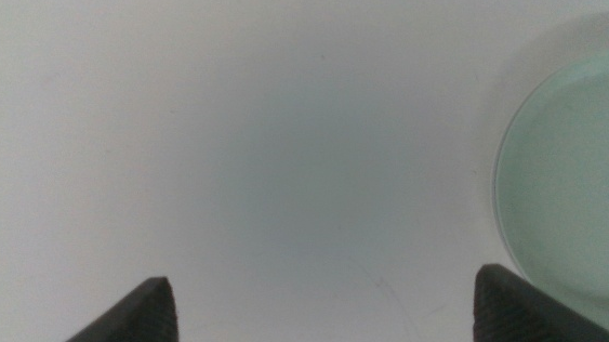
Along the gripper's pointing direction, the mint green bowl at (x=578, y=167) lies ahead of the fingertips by 21.7 centimeters.
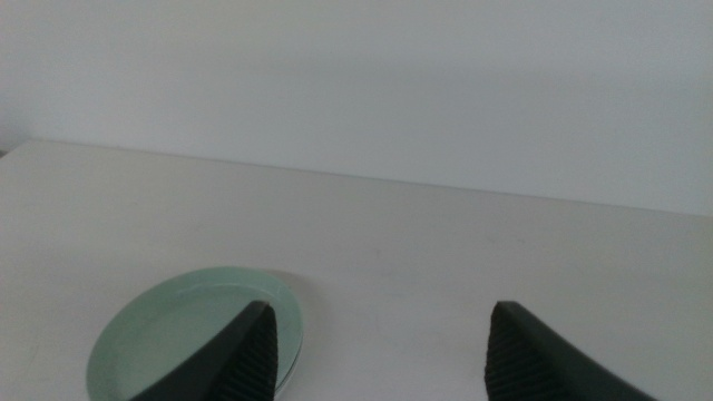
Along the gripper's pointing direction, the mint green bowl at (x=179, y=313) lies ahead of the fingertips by 32.8 centimeters.
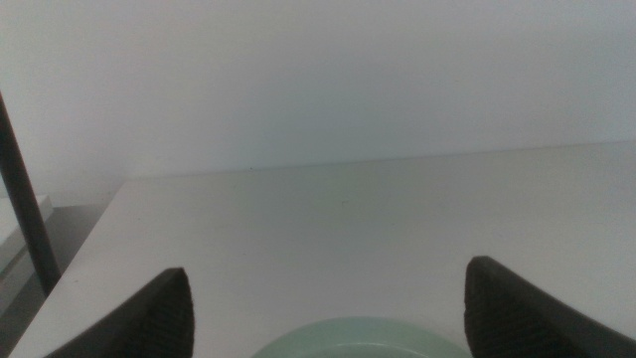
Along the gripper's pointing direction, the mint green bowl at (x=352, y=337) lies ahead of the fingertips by 18.2 centimeters.
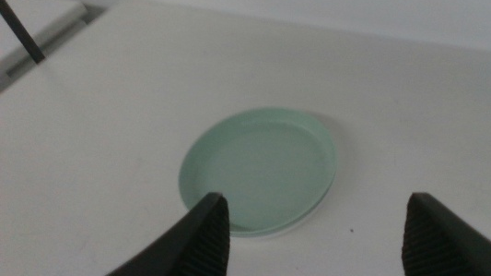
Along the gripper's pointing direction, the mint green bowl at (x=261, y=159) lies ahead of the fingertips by 36.1 centimeters.
